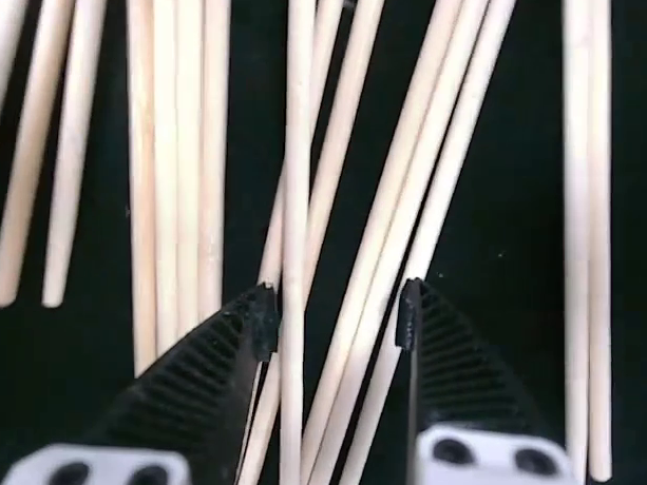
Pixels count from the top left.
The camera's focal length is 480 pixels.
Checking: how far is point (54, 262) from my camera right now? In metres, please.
0.126 m
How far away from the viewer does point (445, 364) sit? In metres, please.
0.098 m
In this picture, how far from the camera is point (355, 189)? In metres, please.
0.126 m
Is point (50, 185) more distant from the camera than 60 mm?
yes
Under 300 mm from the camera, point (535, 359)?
yes
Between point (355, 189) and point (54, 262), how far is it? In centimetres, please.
8.2 cm
